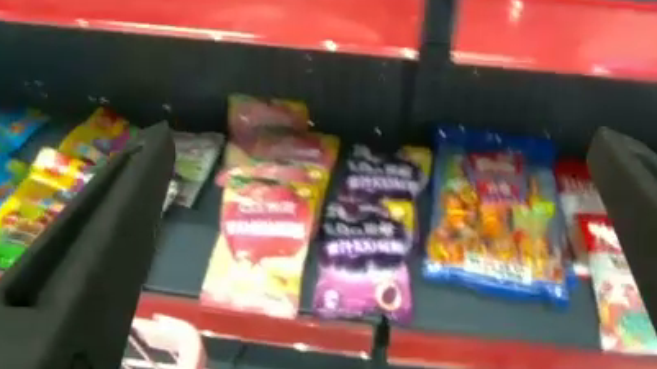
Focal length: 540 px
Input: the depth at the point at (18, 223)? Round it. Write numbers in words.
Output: sixty-eight centimetres
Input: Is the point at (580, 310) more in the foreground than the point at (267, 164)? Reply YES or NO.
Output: YES
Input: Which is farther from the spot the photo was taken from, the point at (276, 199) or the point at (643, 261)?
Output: the point at (276, 199)
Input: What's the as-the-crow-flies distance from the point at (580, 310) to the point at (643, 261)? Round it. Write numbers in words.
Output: fifty-five centimetres
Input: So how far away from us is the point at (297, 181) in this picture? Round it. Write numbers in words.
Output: sixty-seven centimetres
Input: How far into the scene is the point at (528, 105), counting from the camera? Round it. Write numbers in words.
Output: sixty-nine centimetres
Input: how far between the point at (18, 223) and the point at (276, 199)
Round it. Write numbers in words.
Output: thirty-three centimetres
